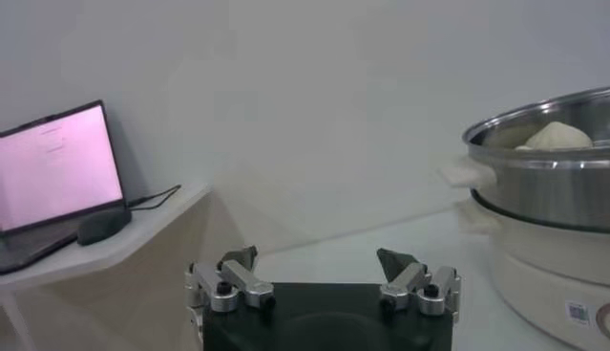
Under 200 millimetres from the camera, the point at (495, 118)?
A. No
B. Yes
A
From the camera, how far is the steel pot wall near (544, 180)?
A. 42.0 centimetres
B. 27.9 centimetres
B
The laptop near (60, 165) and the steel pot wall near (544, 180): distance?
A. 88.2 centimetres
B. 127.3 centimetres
A
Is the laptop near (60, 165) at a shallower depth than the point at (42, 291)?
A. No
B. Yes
B
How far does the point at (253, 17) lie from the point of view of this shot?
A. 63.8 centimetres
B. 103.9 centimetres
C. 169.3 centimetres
A
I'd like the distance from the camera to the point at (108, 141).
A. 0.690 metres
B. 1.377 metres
A
